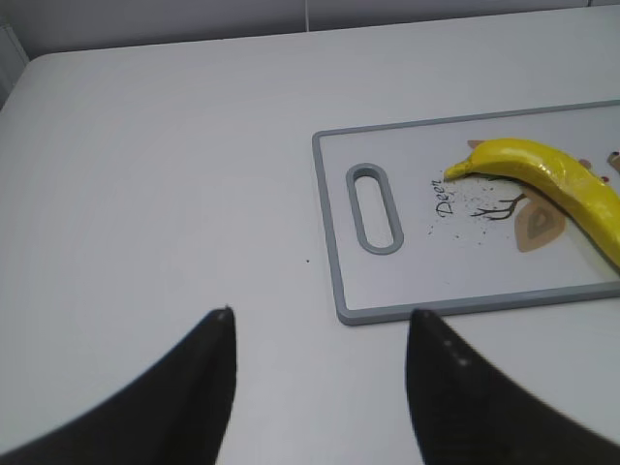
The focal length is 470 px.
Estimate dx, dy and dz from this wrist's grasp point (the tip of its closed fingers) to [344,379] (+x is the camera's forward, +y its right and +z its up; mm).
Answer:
(224, 21, -84)

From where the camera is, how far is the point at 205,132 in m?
0.535

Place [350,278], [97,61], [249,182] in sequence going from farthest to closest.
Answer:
[97,61], [249,182], [350,278]

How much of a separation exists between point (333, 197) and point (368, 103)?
15.7 cm

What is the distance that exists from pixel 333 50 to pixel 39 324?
461 mm

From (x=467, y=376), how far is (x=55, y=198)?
0.489 m

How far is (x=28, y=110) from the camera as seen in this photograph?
0.580m

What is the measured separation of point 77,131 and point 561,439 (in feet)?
1.919

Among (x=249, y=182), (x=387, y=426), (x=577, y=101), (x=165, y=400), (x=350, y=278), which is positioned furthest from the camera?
(x=577, y=101)

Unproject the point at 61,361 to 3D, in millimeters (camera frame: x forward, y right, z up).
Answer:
(365, -191, -109)

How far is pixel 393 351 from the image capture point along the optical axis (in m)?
0.355

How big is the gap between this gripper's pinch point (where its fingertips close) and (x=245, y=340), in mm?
261

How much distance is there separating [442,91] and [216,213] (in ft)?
0.983

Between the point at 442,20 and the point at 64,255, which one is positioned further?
the point at 442,20

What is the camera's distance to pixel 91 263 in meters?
0.425

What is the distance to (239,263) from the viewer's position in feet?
1.359

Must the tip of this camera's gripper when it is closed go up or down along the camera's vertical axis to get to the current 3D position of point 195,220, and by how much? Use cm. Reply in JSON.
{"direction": "up", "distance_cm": 3.1}

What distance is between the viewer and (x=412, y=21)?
0.682 metres

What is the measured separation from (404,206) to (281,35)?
0.355 meters

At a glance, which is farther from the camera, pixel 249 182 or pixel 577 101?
pixel 577 101

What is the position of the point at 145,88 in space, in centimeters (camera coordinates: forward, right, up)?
(59.6, -20.7, 16.2)

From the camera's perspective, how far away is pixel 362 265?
40.0 centimetres

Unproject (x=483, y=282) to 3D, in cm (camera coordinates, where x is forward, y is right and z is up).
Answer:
(38.3, 13.7, -5.1)

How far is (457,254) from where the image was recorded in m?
0.401

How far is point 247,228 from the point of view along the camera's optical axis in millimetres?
440

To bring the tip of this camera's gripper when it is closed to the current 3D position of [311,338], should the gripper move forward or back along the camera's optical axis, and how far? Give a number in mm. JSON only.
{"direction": "forward", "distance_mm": 246}
